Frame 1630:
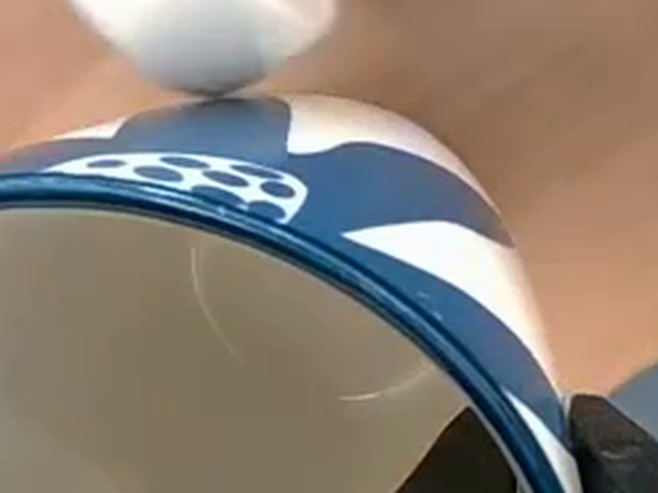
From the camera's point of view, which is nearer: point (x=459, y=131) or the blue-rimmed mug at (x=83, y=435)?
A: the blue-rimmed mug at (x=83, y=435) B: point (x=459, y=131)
A: the blue-rimmed mug at (x=83, y=435)
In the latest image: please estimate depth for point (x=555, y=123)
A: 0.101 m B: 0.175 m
B: 0.175 m
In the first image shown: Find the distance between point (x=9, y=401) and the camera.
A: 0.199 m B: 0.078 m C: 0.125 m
C: 0.125 m
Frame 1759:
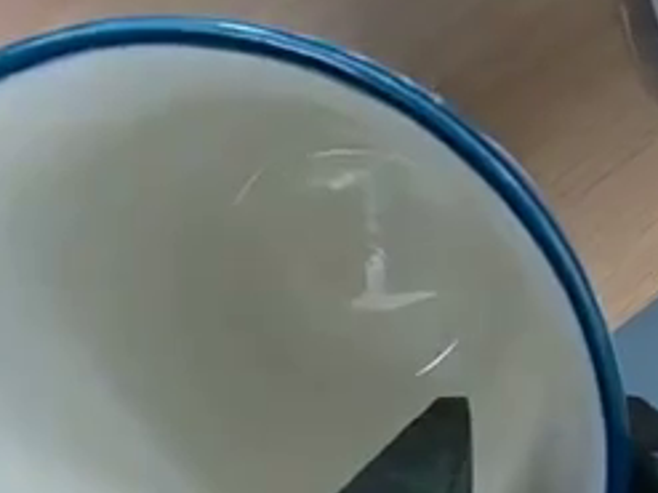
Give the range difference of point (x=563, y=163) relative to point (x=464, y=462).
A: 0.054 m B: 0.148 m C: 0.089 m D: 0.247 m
C: 0.089 m
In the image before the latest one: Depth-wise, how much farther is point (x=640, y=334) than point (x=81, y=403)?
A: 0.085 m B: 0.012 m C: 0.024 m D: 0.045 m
D: 0.045 m
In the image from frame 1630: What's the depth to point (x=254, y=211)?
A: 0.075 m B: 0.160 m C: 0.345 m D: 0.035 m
A: 0.075 m
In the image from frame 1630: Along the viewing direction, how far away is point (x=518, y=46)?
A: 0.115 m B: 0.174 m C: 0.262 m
B: 0.174 m
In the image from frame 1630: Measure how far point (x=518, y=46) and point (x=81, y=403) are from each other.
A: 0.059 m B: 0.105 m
B: 0.105 m
